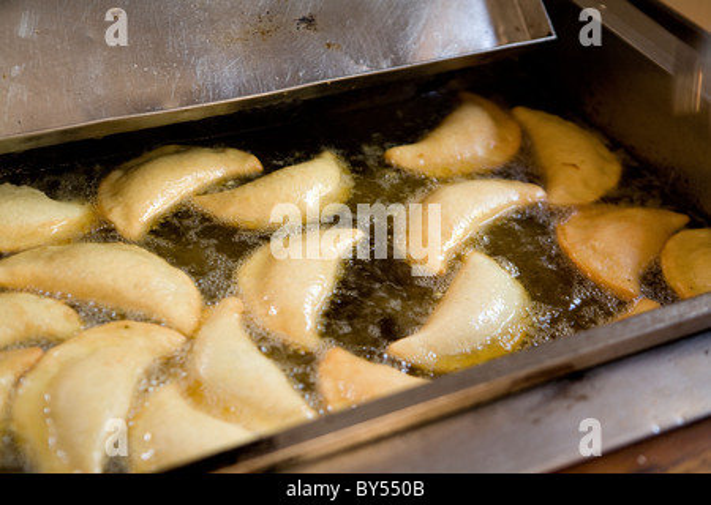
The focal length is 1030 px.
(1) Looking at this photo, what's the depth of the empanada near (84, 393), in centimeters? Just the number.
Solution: 71.4
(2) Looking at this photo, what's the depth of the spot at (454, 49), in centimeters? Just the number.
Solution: 93.9
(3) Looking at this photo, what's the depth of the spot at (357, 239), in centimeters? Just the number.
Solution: 86.7
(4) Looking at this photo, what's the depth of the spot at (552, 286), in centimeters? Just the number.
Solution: 83.9
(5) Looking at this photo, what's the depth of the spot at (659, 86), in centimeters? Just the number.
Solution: 91.5
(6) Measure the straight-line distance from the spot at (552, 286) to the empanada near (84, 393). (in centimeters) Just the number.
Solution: 37.6
